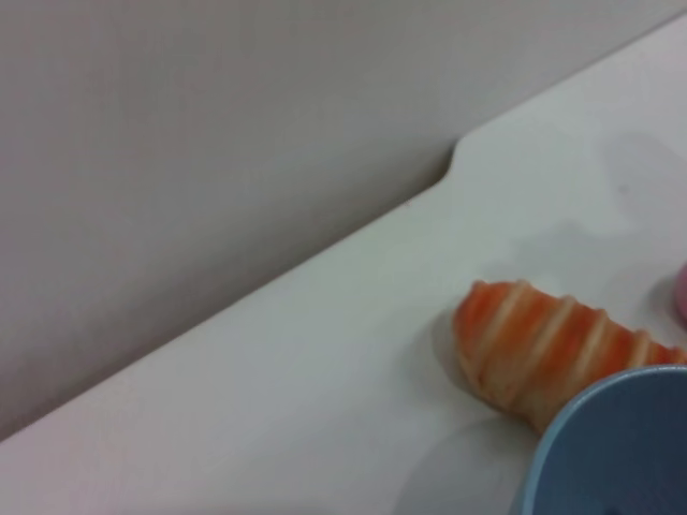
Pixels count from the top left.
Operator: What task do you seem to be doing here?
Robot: Possibly handling items on a table
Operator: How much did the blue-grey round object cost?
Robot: Can't tell its price from the photo
Operator: Give me the range from the camera to the point at [393, 226].
Robot: 0.369 metres
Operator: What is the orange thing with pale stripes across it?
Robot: Looks like a piece of toy food
Operator: How much extra distance from the camera does the point at [426, 235] have compared with the roll at [542, 343]?
Robot: 0.091 metres
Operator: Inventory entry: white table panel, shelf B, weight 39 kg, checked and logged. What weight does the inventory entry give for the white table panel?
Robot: The entry gives a weight of 39 kg.
